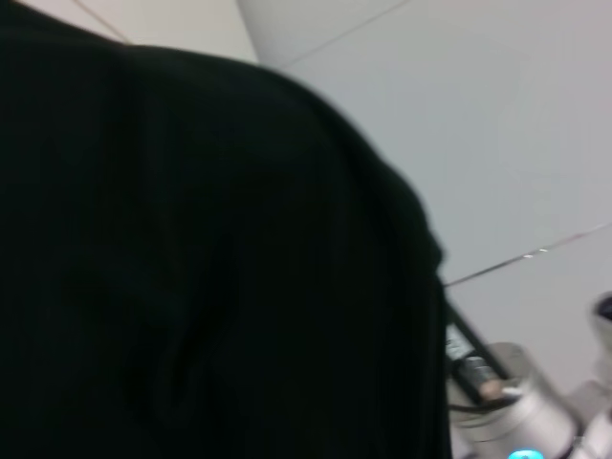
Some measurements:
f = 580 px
Query: Using depth, how far is pixel (94, 21) from pixel (565, 289)?
[1] 56.2 cm
[2] 112.3 cm
Result: 1
Query: Find the distance between pixel (579, 140) and the camera.
[1] 117.3 cm
[2] 68.4 cm
Result: 2
Query: camera to pixel (540, 91) longer than camera to pixel (94, 21)?
[1] No
[2] Yes
Result: 2
Query: what depth is pixel (598, 50) at
[1] 125.8 cm
[2] 20.2 cm
[3] 68.3 cm
[4] 37.1 cm
Result: 3
Query: depth of pixel (565, 289)
[1] 30.1 cm
[2] 20.2 cm
[3] 45.0 cm
[4] 67.3 cm
Result: 4
Query: Find out if pixel (434, 94) is farther than 30 cm from the camera
[1] Yes
[2] No
Result: 1
Query: the depth at pixel (433, 84)?
[1] 74.7 cm
[2] 35.8 cm
[3] 17.2 cm
Result: 1
